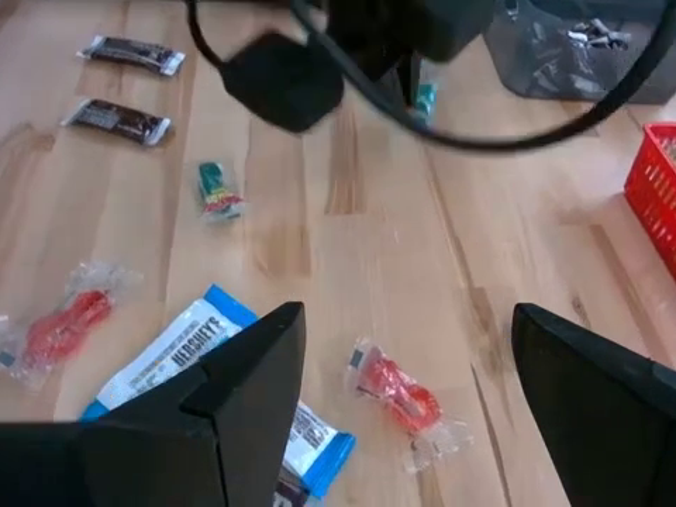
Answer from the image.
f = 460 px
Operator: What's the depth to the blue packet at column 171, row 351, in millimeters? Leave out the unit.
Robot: 249
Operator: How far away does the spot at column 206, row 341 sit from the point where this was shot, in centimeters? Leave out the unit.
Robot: 25.3
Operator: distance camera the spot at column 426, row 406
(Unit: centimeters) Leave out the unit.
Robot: 23.8
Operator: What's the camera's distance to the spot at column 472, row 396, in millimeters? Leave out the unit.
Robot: 250
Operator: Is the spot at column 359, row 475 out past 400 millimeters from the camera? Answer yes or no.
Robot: No.
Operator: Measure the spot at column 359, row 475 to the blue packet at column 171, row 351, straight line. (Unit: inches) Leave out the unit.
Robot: 4.6
